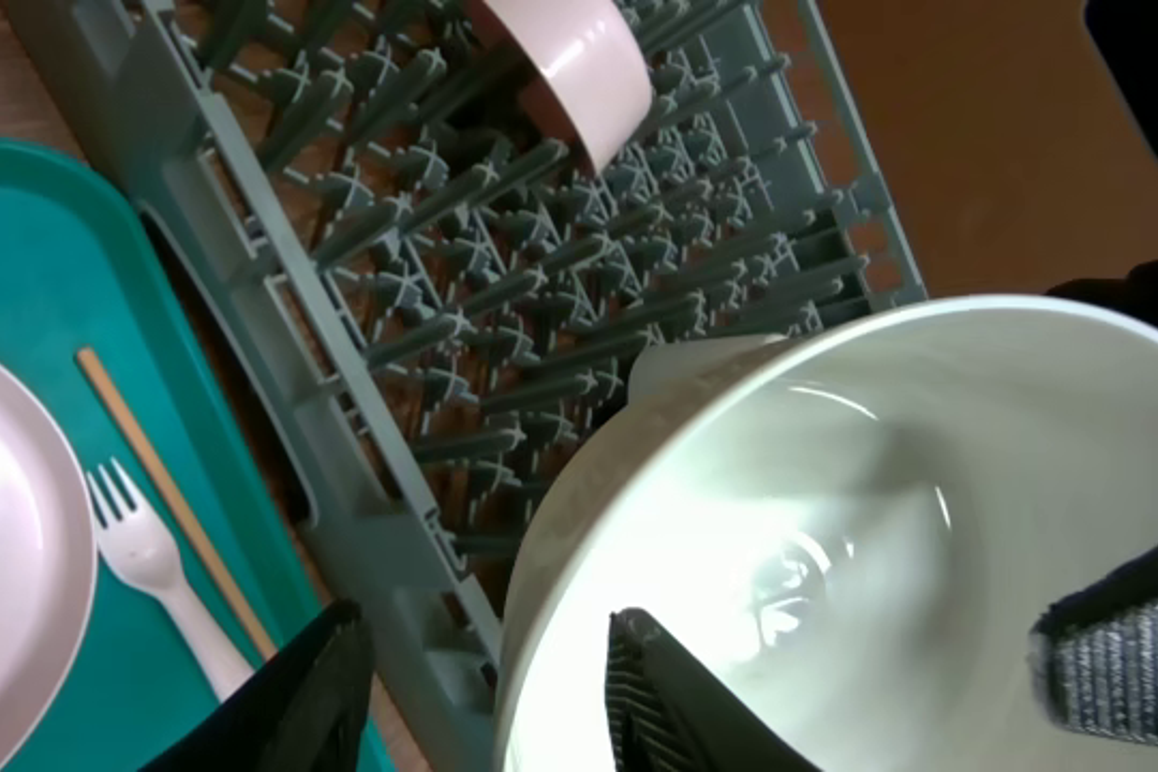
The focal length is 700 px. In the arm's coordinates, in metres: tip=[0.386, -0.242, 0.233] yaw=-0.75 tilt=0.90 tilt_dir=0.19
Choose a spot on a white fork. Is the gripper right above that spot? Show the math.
White fork: at (138, 547)
Spot straight below the gripper: (145, 573)
Error right in the picture ≈ -0.003 m
Error up in the picture ≈ 0.011 m
Picture right, in the arm's axes = (cos(yaw), sin(yaw)) = (cos(-0.75), sin(-0.75)) = (0.732, -0.682)
Picture up, in the arm's axes = (-sin(yaw), cos(yaw)) = (0.682, 0.732)
Move = error right × picture right + error up × picture up = -0.003 × (0.732, -0.682) + 0.011 × (0.682, 0.732) = (0.005, 0.010) m
Goal = tip + move = (0.386, -0.242) + (0.005, 0.010) = (0.391, -0.232) m
Length of the move = √(0.005² + 0.010²) = 0.011 m
Lined up (within 0.02 m)? 0.011 < 0.02, so yes
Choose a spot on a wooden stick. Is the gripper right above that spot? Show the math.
Wooden stick: at (86, 357)
Spot straight below the gripper: (145, 573)
Error right in the picture ≈ -0.030 m
Error up in the picture ≈ 0.085 m
Picture right, in the arm's axes = (cos(yaw), sin(yaw)) = (cos(-0.75), sin(-0.75)) = (0.732, -0.682)
Picture up, in the arm's axes = (-sin(yaw), cos(yaw)) = (0.682, 0.732)
Move = error right × picture right + error up × picture up = -0.030 × (0.732, -0.682) + 0.085 × (0.682, 0.732) = (0.036, 0.083) m
Goal = tip + move = (0.386, -0.242) + (0.036, 0.083) = (0.422, -0.159) m
Length of the move = √(0.036² + 0.083²) = 0.090 m
Lined up (within 0.02 m)? 0.090 ≥ 0.02, so no
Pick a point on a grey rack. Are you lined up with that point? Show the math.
Grey rack: at (438, 324)
Spot straight below the gripper: (145, 573)
Error right in the picture ≈ 0.086 m
Error up in the picture ≈ 0.102 m
Picture right, in the arm's axes = (cos(yaw), sin(yaw)) = (cos(-0.75), sin(-0.75)) = (0.732, -0.682)
Picture up, in the arm's axes = (-sin(yaw), cos(yaw)) = (0.682, 0.732)
Move = error right × picture right + error up × picture up = 0.086 × (0.732, -0.682) + 0.102 × (0.682, 0.732) = (0.133, 0.016) m
Goal = tip + move = (0.386, -0.242) + (0.133, 0.016) = (0.519, -0.226) m
Length of the move = √(0.133² + 0.016²) = 0.134 m
Lined up (within 0.02 m)? 0.134 ≥ 0.02, so no
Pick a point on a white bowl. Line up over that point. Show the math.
White bowl: at (858, 494)
Spot straight below the gripper: (145, 573)
Error right in the picture ≈ 0.082 m
Error up in the picture ≈ 0.023 m
Picture right, in the arm's axes = (cos(yaw), sin(yaw)) = (cos(-0.75), sin(-0.75)) = (0.732, -0.682)
Picture up, in the arm's axes = (-sin(yaw), cos(yaw)) = (0.682, 0.732)
Move = error right × picture right + error up × picture up = 0.082 × (0.732, -0.682) + 0.023 × (0.682, 0.732) = (0.076, -0.039) m
Goal = tip + move = (0.386, -0.242) + (0.076, -0.039) = (0.462, -0.281) m
Length of the move = √(0.076² + (-0.039)²) = 0.085 m
Lined up before the move (within 0.02 m)? 0.085 ≥ 0.02, so no
